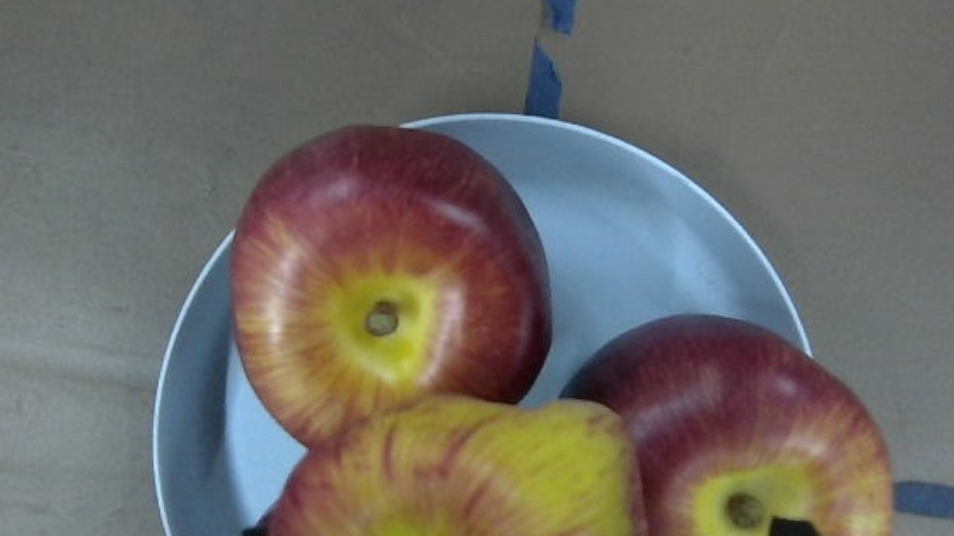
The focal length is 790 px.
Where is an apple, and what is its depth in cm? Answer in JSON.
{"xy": [393, 282], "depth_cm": 16.2}
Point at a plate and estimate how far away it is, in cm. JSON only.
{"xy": [642, 248], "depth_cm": 22.2}
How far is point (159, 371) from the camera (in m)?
0.23
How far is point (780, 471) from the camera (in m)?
0.17
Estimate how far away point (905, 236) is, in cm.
22.7
